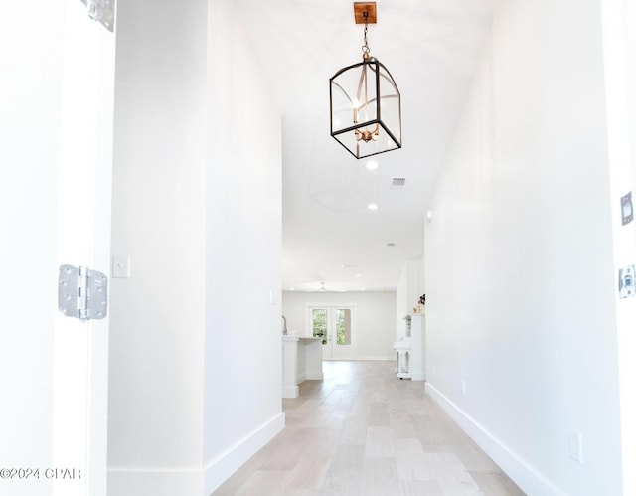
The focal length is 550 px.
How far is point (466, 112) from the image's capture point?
4.61m

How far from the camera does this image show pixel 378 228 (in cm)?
825

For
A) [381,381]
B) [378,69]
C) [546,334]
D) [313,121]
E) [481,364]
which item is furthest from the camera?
[381,381]

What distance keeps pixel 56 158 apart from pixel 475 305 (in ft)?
11.3

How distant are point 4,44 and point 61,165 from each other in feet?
0.72

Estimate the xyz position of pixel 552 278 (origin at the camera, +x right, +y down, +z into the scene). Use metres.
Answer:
(1.00, 0.13, 2.33)

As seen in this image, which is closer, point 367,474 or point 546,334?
point 546,334

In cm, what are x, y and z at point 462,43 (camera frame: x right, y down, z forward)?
(106, -151, 402)

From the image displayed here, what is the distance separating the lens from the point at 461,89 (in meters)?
4.62

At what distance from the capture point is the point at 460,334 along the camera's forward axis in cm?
464

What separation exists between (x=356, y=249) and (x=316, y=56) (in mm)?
5767

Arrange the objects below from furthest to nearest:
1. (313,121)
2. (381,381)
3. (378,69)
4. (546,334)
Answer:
(381,381) > (313,121) > (378,69) > (546,334)

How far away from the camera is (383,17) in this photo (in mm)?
3709

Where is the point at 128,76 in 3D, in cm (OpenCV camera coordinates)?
(-96, -87, 277)

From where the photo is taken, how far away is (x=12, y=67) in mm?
899

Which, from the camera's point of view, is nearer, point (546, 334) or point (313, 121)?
point (546, 334)

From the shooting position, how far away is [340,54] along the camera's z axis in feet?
13.6

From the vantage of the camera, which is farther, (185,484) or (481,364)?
(481,364)

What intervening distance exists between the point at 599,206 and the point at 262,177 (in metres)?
2.65

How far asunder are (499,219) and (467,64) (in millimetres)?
1629

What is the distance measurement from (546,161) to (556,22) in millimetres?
589

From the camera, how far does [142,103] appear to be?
2.77 meters

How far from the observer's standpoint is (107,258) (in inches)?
44.3
